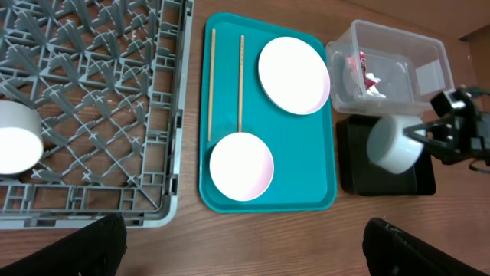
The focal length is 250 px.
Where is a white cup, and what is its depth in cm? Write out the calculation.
Pixel: (393, 149)
Endpoints: (395, 115), (395, 173)
Size in the image = 173 - 115 = 58 px
Real size: about 11.1 cm
Depth = focal length * real size / size in the image = 250 * 11.1 / 58 = 47.8 cm
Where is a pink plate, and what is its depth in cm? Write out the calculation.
Pixel: (242, 161)
Endpoints: (241, 133), (241, 200)
Size in the image = 200 - 133 = 67 px
Real size: about 12.0 cm
Depth = focal length * real size / size in the image = 250 * 12.0 / 67 = 44.8 cm
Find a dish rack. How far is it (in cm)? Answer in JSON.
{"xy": [94, 53], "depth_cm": 41.4}
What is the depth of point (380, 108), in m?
0.60
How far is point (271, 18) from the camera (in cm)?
59.5
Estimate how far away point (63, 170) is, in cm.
37.2
